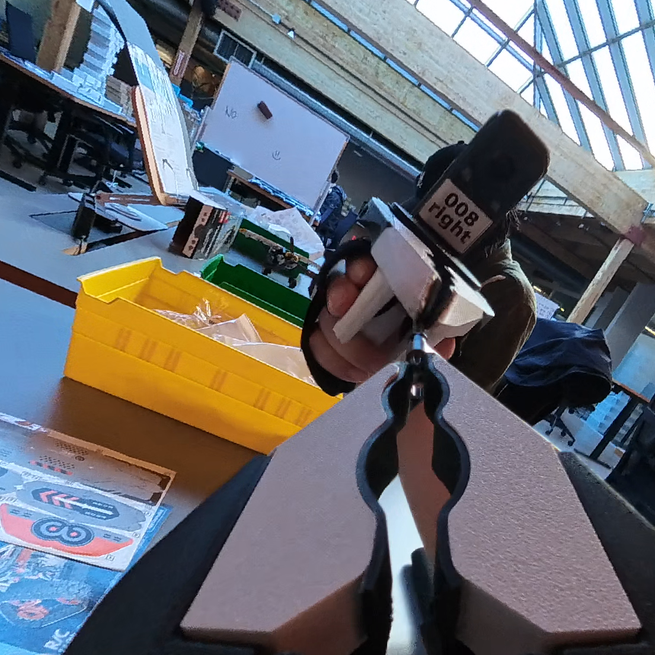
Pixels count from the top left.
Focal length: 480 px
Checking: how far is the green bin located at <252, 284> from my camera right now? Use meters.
0.982 meters
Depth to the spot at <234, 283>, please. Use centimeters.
98.3 centimeters
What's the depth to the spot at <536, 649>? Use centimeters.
5.2 centimeters
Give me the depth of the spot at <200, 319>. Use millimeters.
658 millimeters
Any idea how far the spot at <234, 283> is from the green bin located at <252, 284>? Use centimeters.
3.2 centimeters
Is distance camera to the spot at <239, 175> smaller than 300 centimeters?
No
